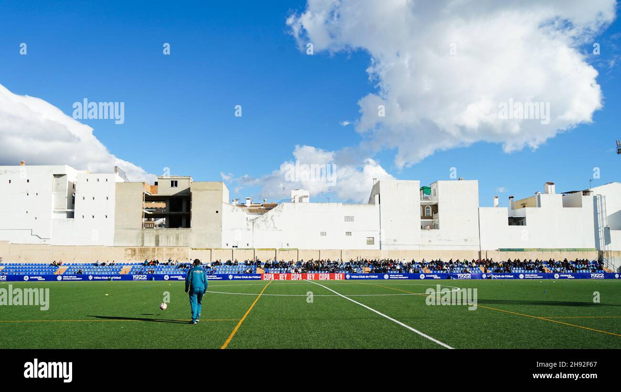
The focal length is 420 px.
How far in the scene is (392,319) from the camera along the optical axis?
12961mm

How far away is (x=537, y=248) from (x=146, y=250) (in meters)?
61.4

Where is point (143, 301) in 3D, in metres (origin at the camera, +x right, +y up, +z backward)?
(-7.37, -4.67, -18.67)

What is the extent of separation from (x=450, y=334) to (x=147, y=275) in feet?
127

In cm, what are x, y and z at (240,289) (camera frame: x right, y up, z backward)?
(-455, -609, -2756)

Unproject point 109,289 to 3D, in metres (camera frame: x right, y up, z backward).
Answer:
(-13.11, -6.10, -27.61)

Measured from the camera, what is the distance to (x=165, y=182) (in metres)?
72.2

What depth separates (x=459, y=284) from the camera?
3372 cm

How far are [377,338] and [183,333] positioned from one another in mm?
4711

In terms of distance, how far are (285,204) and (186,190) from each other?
17668mm

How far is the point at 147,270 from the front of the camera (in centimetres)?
4778

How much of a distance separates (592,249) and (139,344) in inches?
3039

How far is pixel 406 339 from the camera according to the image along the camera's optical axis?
959 centimetres

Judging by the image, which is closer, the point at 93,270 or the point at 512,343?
the point at 512,343

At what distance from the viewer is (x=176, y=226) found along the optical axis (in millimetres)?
75500

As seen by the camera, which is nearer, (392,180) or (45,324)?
(45,324)

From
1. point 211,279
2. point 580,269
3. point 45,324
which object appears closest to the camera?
point 45,324

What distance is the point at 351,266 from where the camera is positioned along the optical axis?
177 ft

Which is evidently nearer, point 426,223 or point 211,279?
point 211,279

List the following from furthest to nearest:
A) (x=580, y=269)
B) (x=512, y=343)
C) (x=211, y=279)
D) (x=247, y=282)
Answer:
1. (x=580, y=269)
2. (x=211, y=279)
3. (x=247, y=282)
4. (x=512, y=343)

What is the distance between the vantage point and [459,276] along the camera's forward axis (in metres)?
44.9

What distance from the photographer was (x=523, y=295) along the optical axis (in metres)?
22.3
